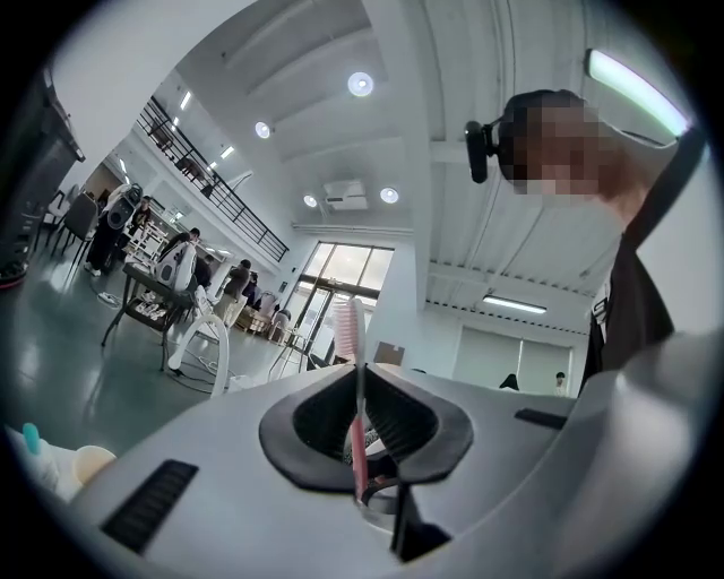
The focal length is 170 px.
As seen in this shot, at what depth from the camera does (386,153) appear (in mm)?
4018

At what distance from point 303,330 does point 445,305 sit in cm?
448.4

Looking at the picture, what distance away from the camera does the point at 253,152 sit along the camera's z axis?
4.63m

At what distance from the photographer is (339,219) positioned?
6.41 metres

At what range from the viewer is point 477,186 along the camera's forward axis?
134.3 cm

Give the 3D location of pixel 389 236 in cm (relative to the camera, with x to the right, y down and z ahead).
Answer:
(104.3, -165.2, 577.8)

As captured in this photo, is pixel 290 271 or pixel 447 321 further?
pixel 290 271

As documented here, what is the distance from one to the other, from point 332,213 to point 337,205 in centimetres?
102.8

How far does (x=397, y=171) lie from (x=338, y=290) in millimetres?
4177

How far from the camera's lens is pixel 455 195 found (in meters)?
1.54

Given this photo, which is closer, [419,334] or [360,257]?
[419,334]

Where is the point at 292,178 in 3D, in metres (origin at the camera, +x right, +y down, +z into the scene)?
(-2.627, -4.155, 5.800)

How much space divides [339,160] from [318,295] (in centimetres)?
457.7

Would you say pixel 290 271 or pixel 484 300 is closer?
pixel 484 300

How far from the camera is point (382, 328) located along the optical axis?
449.8 centimetres

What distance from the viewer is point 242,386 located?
110.3 cm

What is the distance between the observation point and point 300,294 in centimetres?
619.8

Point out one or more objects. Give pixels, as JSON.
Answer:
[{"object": "slim pink plastic toothbrush", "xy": [354, 338]}]
